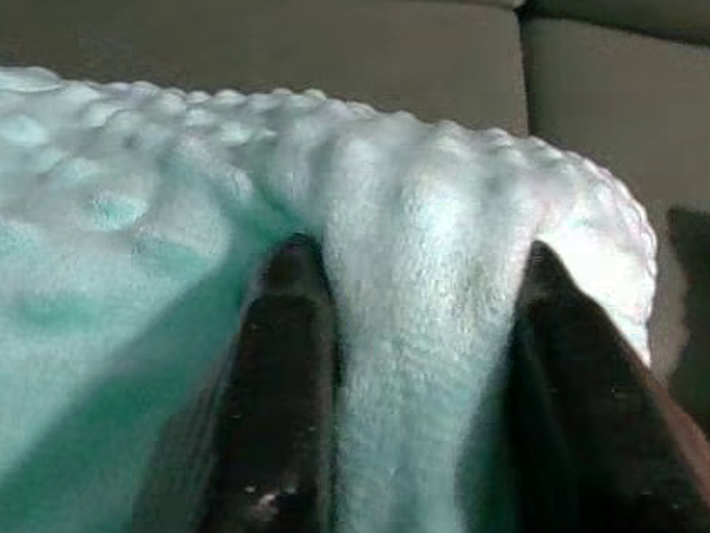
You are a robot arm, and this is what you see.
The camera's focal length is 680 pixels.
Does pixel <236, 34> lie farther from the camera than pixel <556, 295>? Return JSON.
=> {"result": true}
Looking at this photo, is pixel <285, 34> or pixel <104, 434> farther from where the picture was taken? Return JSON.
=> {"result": "pixel <285, 34>"}
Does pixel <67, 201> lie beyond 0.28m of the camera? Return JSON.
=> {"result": false}
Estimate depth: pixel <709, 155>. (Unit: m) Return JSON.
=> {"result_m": 0.397}
